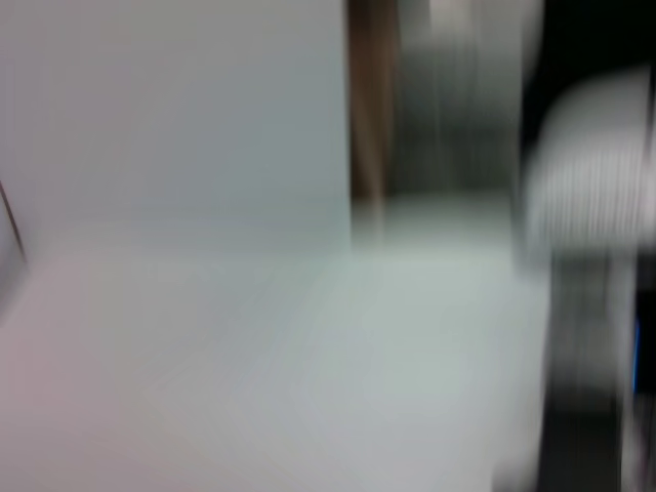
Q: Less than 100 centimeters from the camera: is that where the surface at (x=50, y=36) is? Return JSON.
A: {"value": true}
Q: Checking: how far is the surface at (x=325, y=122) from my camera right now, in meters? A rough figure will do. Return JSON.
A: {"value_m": 0.63}
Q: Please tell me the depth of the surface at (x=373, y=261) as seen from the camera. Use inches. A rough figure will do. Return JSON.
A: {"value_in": 23}
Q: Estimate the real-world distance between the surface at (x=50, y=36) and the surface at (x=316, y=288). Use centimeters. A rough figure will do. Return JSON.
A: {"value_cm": 34}
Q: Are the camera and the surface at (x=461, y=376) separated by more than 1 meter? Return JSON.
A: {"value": false}
